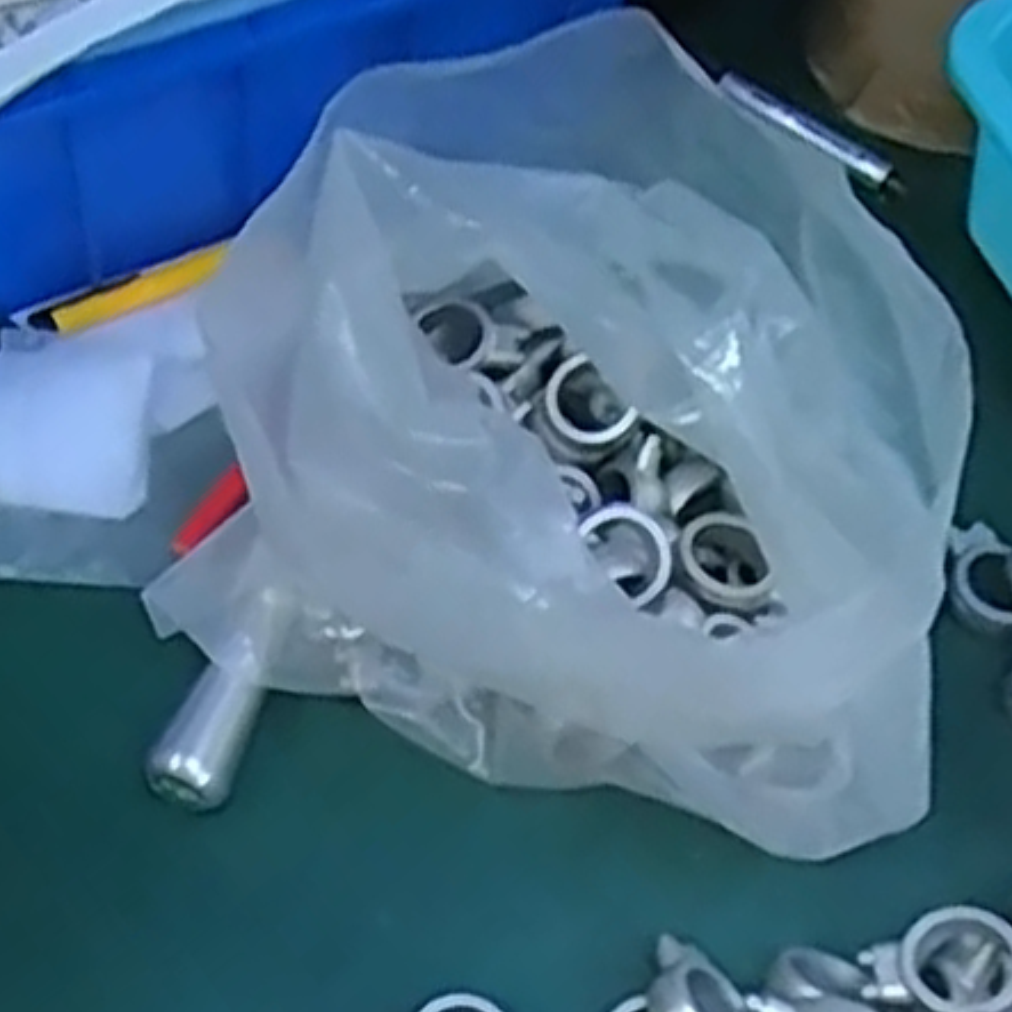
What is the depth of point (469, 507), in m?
0.285
